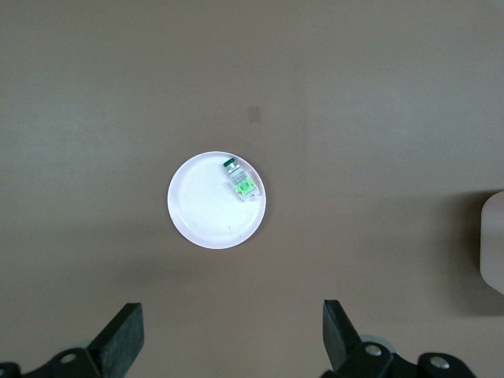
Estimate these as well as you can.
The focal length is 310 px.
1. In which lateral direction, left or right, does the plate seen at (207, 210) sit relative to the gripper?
left
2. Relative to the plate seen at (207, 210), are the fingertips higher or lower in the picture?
lower
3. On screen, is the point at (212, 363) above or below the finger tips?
below
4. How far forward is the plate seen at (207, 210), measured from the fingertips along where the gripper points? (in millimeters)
roughly 426 millimeters
